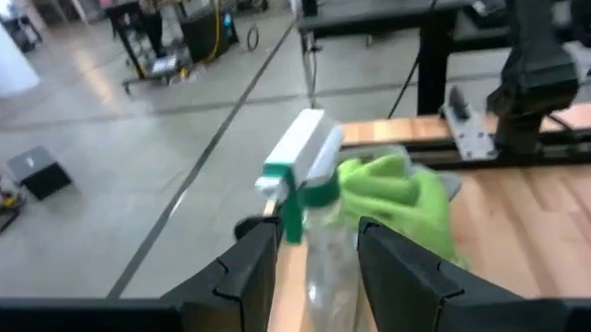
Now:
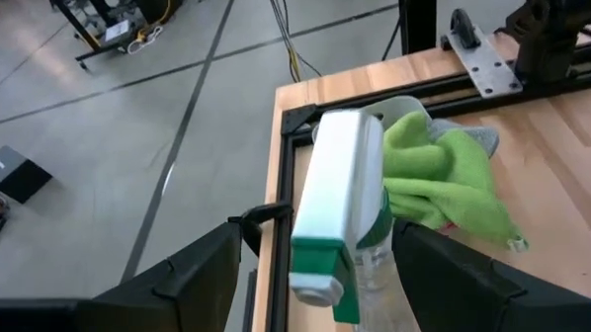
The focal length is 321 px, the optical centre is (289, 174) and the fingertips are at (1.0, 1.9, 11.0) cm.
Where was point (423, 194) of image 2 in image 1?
[387, 211]
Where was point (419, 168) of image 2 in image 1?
[389, 193]
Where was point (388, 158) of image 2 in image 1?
[365, 181]
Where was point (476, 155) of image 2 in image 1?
[437, 192]
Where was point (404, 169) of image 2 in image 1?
[377, 191]
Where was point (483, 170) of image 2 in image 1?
[438, 203]
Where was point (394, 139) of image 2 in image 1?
[374, 169]
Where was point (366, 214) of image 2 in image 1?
[317, 167]
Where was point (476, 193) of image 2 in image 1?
[429, 218]
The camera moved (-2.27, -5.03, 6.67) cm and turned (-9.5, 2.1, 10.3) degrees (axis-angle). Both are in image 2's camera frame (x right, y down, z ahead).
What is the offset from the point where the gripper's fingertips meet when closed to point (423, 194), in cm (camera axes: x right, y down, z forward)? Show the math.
Match in image 1: (387, 211)
Lens distortion: small
Corrected for the turn = (387, 211) rotated by (9.5, -2.1, -10.3) degrees = (374, 141)
Parallax in y = 141 - 194 = -53 px
Pixels from centre = 141 - 174 = -33 px
Depth = (focal length · move down - pixels from centre · move ahead) / parallax = (321 · (-5.03) - (-33) · 6.67) / (-53) = (-1614.63 - (-220.11)) / (-53) = -1394.52 / (-53) = 26.3 cm
Right of the camera = (x - centre x) · depth / focal length = (423 - 289) · 26.3 / 321 = 11.0 cm
Down from the camera = (y - centre y) · depth / focal length = (194 - 174) · 26.3 / 321 = 1.6 cm
From the fingertips = (right, down, depth) - fingertips = (11.0, 1.6, 26.3) - (1.0, 1.9, 11.0) = (10.0, -0.3, 15.3) cm
Between the fingers? no
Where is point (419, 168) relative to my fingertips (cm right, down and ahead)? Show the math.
Match in image 1: (389, 193)
Lens distortion: small
Corrected for the turn = (389, 193) rotated by (9.5, -2.1, -10.3) degrees = (374, 123)
Parallax in x = 374 - 419 = -45 px
Pixels from centre = 374 - 289 = 85 px
Depth = (focal length · move right - pixels from centre · move ahead) / parallax = (321 · (-2.27) - 85 · 6.67) / (-45) = (-728.67 - 566.95) / (-45) = -1295.62 / (-45) = 28.8 cm
Right of the camera = (x - centre x) · depth / focal length = (419 - 289) · 28.8 / 321 = 11.7 cm
Down from the camera = (y - centre y) · depth / focal length = (168 - 174) · 28.8 / 321 = -0.5 cm
From the fingertips = (right, down, depth) - fingertips = (11.7, -0.5, 28.8) - (1.0, 1.9, 11.0) = (10.7, -2.4, 17.8) cm
Between the fingers? no
